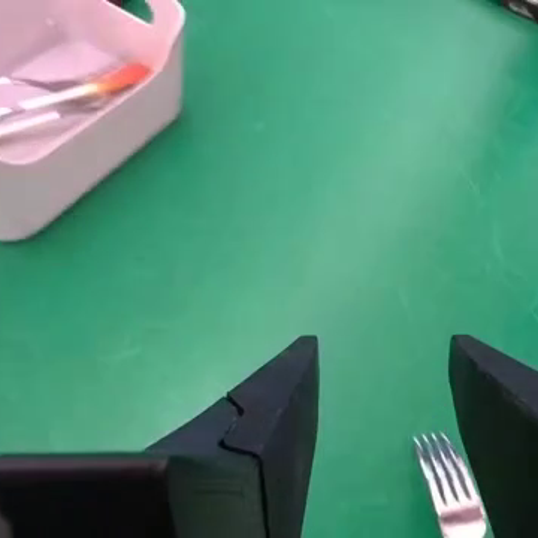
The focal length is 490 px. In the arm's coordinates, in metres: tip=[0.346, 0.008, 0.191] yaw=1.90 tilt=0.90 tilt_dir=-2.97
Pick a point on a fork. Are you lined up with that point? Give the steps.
Fork: pixel (461, 513)
Spot straight below the gripper: (295, 480)
Offset right in the picture ≈ 0.091 m
Offset up in the picture ≈ -0.017 m
Picture right, in the arm's axes = (cos(yaw), sin(yaw)) = (cos(1.90), sin(1.90)) = (-0.323, 0.946)
Picture up, in the arm's axes = (-sin(yaw), cos(yaw)) = (-0.946, -0.323)
Move = offset right × picture right + offset up × picture up = 0.091 × (-0.323, 0.946) + (-0.017) × (-0.946, -0.323) = (-0.013, 0.092) m
New position = tip + move = (0.346, 0.008) + (-0.013, 0.092) = (0.333, 0.100) m
Length of the move = √((-0.013)² + 0.092²) = 0.093 m
Lined up (within 0.02 m)? 0.093 ≥ 0.02, so no
